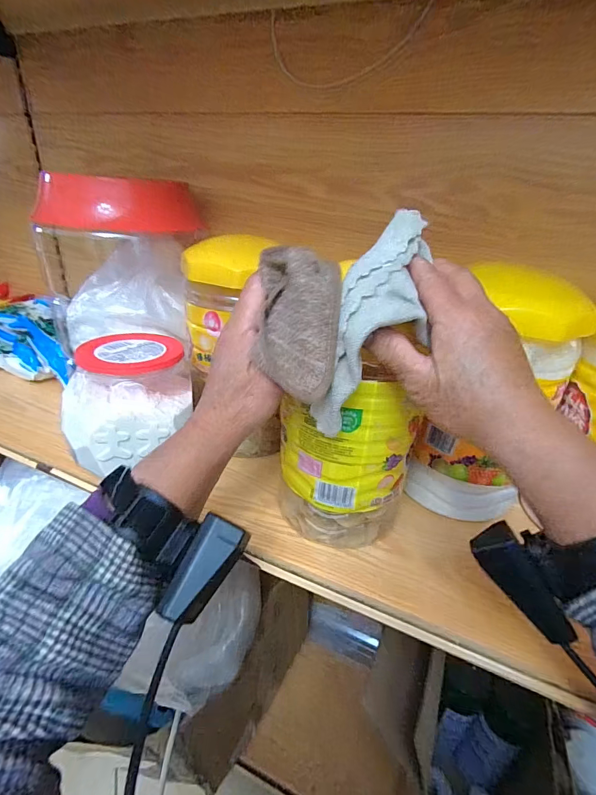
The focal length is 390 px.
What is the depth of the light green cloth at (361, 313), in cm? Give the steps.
Opposite edges: (395, 212), (339, 432)
Actual span ≈ 16.1 cm
Span in pixels = √((395 − 339)² + (432 − 212)²) = 227 px
Depth = focal length × actual span ÷ span in pixels = 390 × 16.1 ÷ 227 = 27.7 cm
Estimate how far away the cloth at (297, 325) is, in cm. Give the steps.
Opposite edges: (301, 248), (293, 398)
Actual span ≈ 10.8 cm
Span in pixels = √((301 − 293)² + (398 − 248)²) = 150 px
Depth = focal length × actual span ÷ span in pixels = 390 × 10.8 ÷ 150 = 28.1 cm
